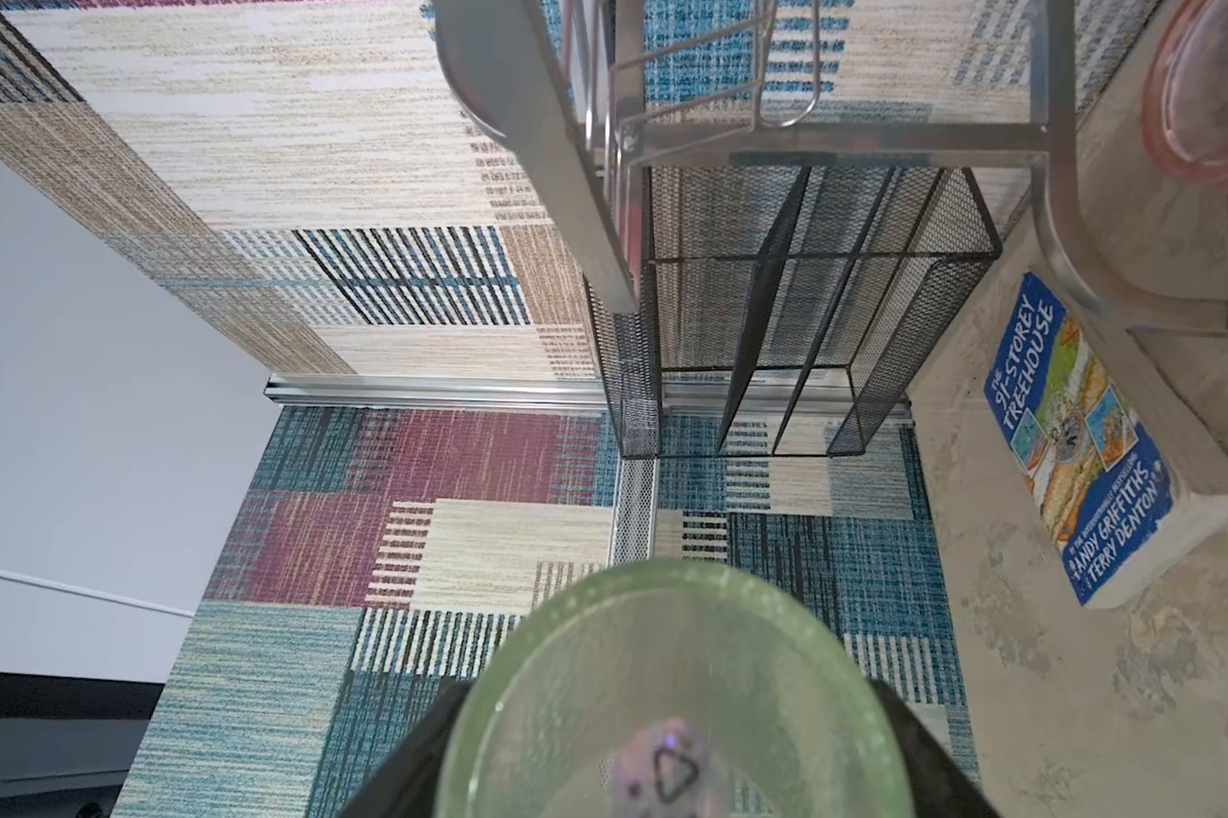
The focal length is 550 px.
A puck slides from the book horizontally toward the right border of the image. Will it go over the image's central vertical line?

no

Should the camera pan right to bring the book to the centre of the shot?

yes

